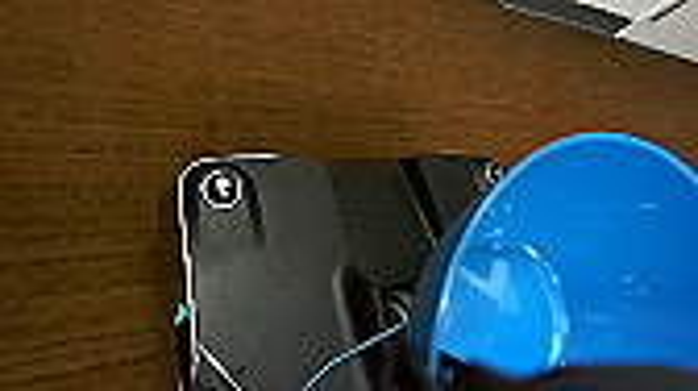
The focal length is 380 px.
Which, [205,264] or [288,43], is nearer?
[205,264]

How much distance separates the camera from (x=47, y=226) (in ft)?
2.188

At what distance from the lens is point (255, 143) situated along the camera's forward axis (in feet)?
2.839

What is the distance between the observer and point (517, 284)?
0.198 m

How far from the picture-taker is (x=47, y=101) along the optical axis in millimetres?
730

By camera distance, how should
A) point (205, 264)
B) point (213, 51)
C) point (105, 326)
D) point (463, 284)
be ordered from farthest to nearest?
point (213, 51)
point (105, 326)
point (205, 264)
point (463, 284)

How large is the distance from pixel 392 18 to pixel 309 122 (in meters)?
0.492

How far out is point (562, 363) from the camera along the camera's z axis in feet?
0.642

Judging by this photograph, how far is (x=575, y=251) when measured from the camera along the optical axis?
0.191 metres

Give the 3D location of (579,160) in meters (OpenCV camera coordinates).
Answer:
(0.097, -0.015, 0.158)

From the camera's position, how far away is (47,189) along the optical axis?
68.5cm

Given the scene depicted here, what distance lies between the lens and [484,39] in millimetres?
1325

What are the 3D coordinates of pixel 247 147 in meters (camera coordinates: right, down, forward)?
(-0.230, -0.108, 0.855)

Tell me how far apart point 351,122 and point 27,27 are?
70.5cm

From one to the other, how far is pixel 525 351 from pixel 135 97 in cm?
85.0

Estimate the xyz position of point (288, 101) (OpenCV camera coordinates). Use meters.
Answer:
(-0.150, -0.234, 0.943)

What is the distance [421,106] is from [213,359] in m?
0.890

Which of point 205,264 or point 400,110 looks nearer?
point 205,264

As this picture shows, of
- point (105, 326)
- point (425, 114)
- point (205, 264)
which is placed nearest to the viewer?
point (205, 264)

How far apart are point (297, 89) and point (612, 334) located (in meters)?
0.888

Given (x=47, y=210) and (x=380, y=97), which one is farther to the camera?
(x=380, y=97)

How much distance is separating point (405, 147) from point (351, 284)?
1.950 ft

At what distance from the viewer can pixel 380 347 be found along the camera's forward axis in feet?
1.624
